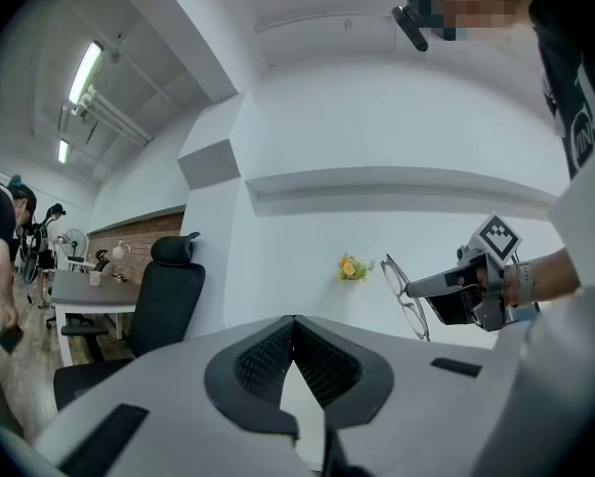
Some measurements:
### Now determine: point column 405, row 145 or point column 275, row 101, which is farther from the camera?
point column 275, row 101

### Now determine: point column 399, row 126 or point column 182, row 114, which is farther from the camera?
point column 182, row 114

### Now determine: point column 178, row 216 or point column 344, row 209, which is farther from the camera?
point column 178, row 216

### I'd like the distance from the camera to point column 240, row 296. I need it in centimetres.
~71.4 cm

### what is distance between point column 344, row 209 and point column 182, row 114
I need it in centimetres.
~259.6 cm

